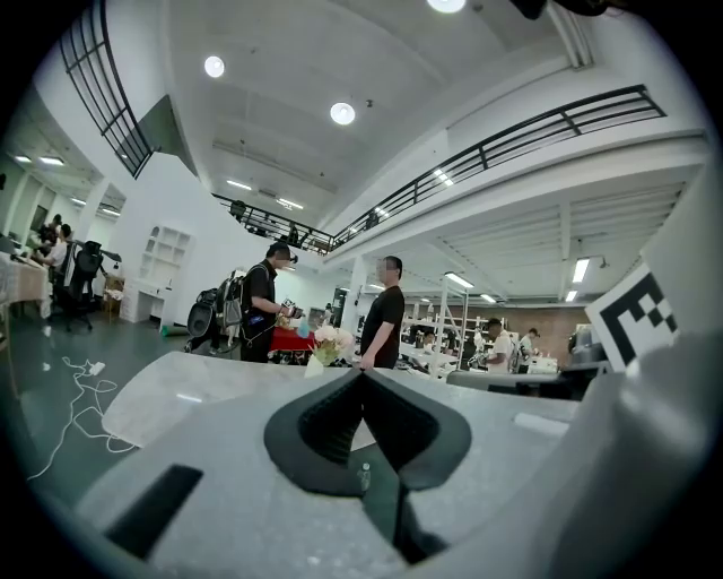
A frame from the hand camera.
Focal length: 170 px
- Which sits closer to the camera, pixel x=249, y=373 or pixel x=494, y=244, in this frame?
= pixel x=249, y=373
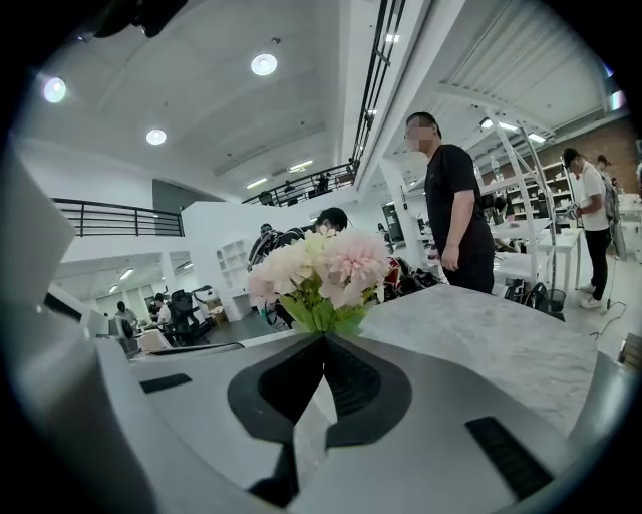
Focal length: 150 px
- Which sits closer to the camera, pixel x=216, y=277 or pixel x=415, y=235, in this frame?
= pixel x=415, y=235
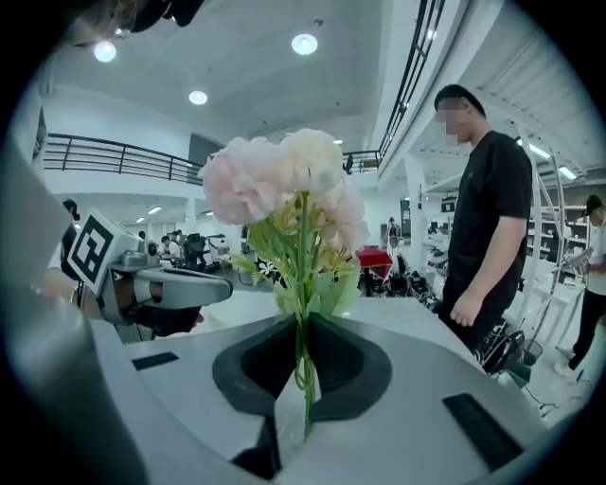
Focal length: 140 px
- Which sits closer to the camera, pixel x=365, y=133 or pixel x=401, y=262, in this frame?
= pixel x=401, y=262
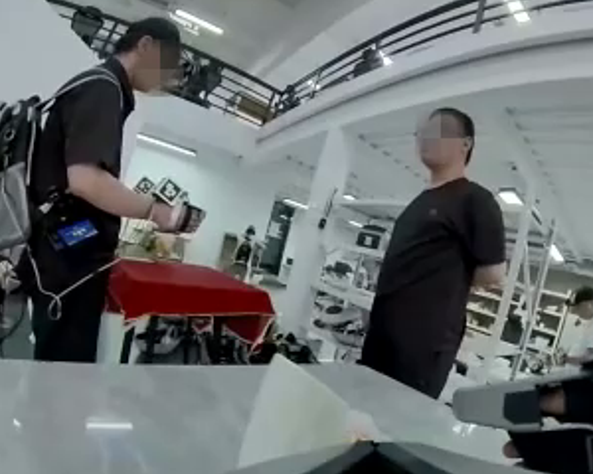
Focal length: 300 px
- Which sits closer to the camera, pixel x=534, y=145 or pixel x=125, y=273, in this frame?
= pixel x=125, y=273
